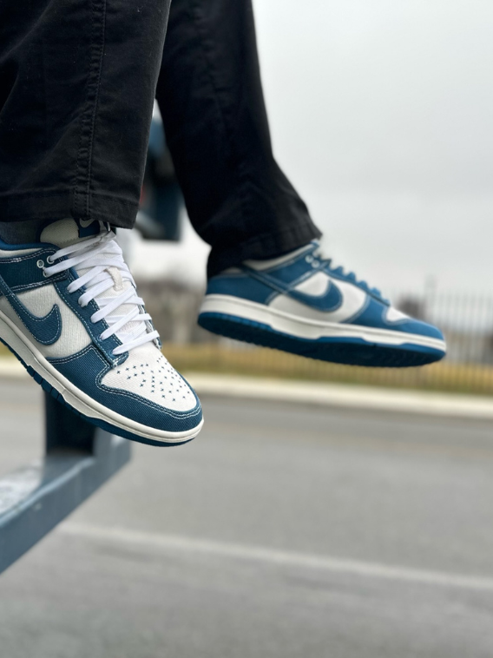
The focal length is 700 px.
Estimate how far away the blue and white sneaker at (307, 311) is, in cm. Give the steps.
Edge pixels: (206, 288), (445, 347)
Real span parallel to the image plane ≈ 38.8 cm
Span in the image = √((445 − 206)² + (347 − 288)²) = 246 px
Depth = focal length × real span ÷ span in the image = 700 × 38.8 ÷ 246 = 110.4 cm
